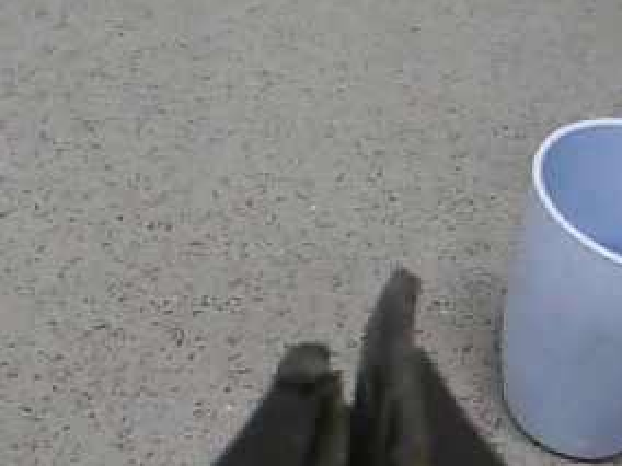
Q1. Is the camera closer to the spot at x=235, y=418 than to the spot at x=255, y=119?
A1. yes

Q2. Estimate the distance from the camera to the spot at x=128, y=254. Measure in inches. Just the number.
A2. 17.2

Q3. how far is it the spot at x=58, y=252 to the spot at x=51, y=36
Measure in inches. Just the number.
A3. 6.4

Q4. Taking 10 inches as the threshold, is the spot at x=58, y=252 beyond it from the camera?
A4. yes

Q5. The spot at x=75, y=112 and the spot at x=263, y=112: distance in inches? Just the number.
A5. 3.5

